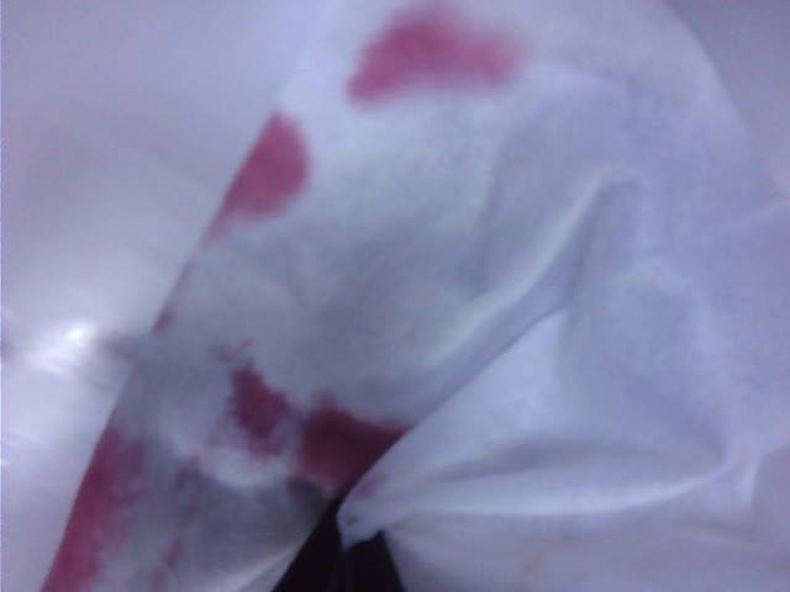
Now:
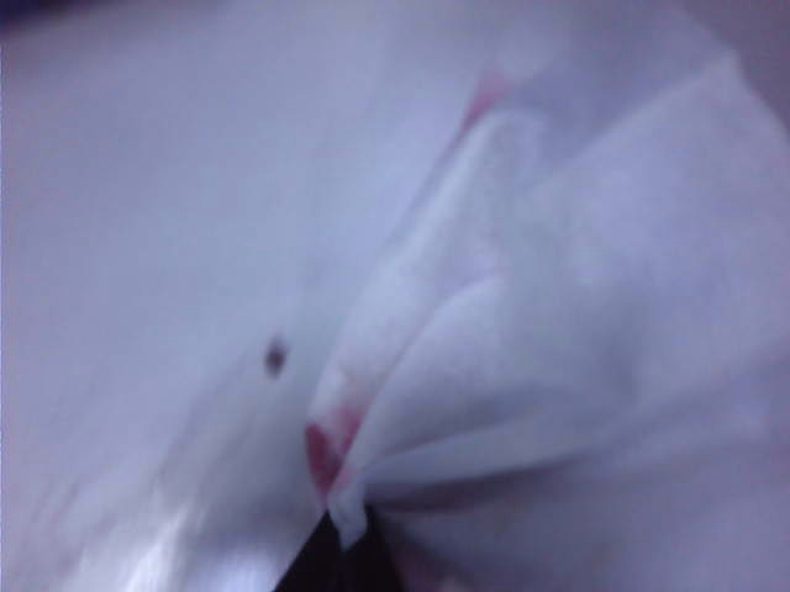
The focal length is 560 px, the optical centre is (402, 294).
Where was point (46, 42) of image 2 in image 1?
out of view
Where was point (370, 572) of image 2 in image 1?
on the gripper
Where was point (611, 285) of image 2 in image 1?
out of view
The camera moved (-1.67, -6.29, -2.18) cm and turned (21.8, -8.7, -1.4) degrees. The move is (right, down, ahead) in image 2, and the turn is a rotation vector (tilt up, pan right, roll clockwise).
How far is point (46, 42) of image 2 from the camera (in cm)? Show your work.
In image 1: out of view, so can't triangulate
Depth by eye ≈ 11.8 cm
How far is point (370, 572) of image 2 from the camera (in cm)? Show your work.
In image 1: it moves with the camera, so can't triangulate
Depth by eye ≈ 7.8 cm
